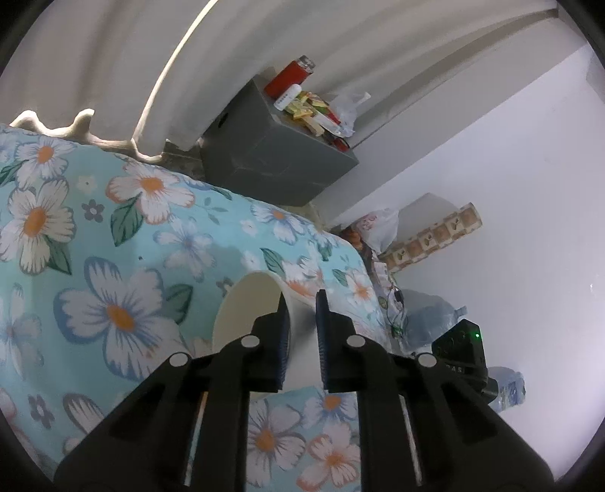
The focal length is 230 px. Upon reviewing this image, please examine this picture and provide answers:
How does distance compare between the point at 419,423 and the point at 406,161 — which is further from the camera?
the point at 406,161

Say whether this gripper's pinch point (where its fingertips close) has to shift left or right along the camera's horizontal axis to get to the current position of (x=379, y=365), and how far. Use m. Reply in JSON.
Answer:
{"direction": "right", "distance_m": 0.024}

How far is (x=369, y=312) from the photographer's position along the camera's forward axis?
299 mm

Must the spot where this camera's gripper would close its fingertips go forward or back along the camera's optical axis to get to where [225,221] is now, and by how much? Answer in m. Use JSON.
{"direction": "forward", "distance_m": 0.054}

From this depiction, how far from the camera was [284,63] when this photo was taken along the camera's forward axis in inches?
27.19

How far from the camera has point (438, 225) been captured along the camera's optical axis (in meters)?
1.245

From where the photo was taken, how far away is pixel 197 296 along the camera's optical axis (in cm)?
13.6

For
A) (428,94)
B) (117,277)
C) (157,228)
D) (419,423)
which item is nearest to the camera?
(419,423)

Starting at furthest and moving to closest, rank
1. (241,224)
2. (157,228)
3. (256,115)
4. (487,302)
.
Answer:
(487,302), (256,115), (241,224), (157,228)

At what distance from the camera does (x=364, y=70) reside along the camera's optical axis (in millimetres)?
845

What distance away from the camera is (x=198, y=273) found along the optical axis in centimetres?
14.4

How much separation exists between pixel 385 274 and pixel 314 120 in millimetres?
988

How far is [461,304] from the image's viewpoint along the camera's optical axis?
1268 mm

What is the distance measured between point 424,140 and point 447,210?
0.638 m

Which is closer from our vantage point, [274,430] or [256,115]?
[274,430]

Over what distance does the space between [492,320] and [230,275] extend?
1.703 metres

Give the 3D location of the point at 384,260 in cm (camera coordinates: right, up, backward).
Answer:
(52.8, -12.6, -146.2)

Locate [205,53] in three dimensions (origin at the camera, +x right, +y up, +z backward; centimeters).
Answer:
(-28.8, 55.4, -46.9)

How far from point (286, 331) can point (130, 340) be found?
0.087 metres

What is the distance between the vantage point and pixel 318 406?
0.153m

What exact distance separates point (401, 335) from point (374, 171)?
1.030 meters

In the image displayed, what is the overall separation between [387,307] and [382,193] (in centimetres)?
66.9

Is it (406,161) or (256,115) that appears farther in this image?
(406,161)

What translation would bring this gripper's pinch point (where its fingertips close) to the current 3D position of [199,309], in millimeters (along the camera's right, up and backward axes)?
(-66, -8, -2)

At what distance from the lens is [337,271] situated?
11.48 inches

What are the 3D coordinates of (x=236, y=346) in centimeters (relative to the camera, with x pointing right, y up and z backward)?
(-2.4, -3.7, -7.4)

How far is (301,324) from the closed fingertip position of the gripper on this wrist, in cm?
1.8
